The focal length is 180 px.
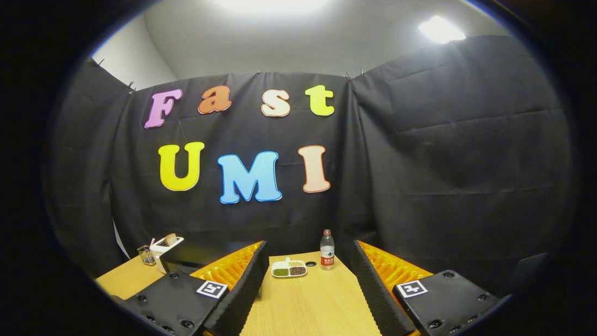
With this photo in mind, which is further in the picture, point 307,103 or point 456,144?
point 307,103

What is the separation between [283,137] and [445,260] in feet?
3.955

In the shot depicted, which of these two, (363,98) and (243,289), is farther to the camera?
(363,98)

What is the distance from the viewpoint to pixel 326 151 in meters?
1.130

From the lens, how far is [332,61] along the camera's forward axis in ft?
4.759

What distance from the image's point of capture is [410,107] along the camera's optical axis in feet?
2.641

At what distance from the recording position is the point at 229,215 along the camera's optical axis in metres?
0.934

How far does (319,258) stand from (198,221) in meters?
0.712

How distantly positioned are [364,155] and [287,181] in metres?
0.520

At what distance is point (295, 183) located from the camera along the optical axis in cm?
105.0

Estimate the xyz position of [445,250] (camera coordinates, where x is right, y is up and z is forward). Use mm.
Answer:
(668, -432, 528)

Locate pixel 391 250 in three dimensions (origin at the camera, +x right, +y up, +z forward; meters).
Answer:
(0.502, -0.515, 0.785)

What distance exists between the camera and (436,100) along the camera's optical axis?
2.151 ft

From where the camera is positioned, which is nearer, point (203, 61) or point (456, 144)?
point (456, 144)

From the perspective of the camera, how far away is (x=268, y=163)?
1.045 m

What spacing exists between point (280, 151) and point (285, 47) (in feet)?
4.321

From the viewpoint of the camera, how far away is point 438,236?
58.2 centimetres

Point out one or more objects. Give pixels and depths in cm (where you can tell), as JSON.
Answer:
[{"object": "bottle", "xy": [328, 250], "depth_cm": 65.7}, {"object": "pale wooden table", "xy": [309, 310]}, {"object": "food tray", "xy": [288, 269], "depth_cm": 66.3}, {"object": "toaster oven", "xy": [170, 258]}]
